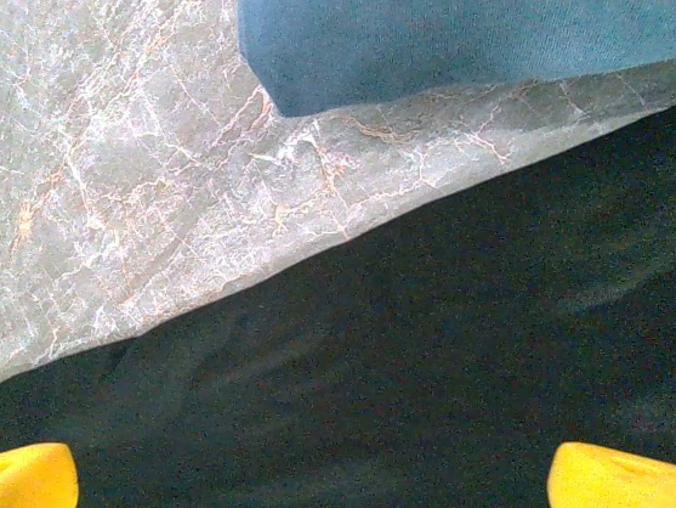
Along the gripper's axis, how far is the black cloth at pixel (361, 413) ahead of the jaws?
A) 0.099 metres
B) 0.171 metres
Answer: A
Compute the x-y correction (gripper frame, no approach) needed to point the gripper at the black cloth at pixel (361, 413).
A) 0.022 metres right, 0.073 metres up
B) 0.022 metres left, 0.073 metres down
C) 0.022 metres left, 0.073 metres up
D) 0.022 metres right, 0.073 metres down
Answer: D
